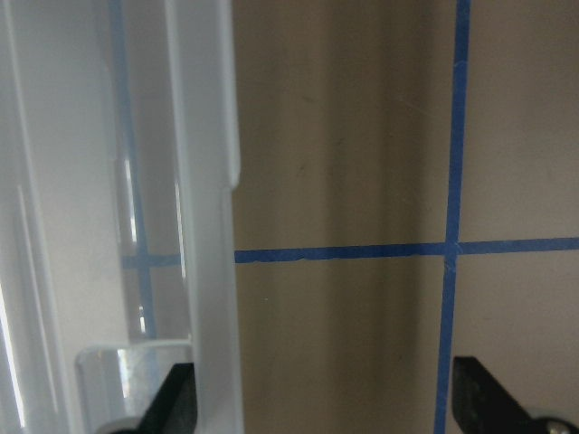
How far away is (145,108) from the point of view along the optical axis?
29.2 centimetres

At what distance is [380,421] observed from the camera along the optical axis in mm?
355

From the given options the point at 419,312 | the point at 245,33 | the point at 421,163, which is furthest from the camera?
the point at 419,312

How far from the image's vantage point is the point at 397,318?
1.098 feet

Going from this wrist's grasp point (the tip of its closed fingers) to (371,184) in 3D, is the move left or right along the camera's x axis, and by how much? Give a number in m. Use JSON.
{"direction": "right", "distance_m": 0.046}

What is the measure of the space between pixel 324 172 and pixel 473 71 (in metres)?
0.127

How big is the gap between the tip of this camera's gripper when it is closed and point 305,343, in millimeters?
182

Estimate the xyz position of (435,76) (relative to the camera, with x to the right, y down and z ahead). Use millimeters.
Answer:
(100, -98, 296)

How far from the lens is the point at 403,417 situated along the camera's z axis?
0.355 metres

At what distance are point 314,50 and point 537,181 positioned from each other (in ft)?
0.636

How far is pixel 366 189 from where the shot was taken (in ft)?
1.022

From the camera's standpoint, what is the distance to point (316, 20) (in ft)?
0.936

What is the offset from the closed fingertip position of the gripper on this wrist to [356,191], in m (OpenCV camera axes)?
(0.035, -0.077, 0.152)

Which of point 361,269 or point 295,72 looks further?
point 361,269

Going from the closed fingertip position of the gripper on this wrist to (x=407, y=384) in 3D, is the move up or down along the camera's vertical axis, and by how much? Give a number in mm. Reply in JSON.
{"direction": "down", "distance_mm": 82}

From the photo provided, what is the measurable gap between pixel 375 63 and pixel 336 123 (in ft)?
0.161

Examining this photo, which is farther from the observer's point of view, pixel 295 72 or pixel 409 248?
pixel 409 248

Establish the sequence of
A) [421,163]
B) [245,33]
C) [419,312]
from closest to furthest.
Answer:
[245,33], [421,163], [419,312]

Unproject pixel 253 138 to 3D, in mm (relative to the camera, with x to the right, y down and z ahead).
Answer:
(-30, -54, 300)

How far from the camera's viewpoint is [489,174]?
313 millimetres

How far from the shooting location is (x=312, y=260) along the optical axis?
322mm

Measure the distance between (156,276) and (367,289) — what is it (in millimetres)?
163

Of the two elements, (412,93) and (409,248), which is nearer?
(412,93)

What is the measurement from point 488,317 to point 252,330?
0.626 ft

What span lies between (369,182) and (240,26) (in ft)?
0.465

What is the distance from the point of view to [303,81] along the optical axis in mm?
293

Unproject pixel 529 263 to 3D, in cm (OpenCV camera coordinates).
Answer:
(18.5, 3.9, 33.0)
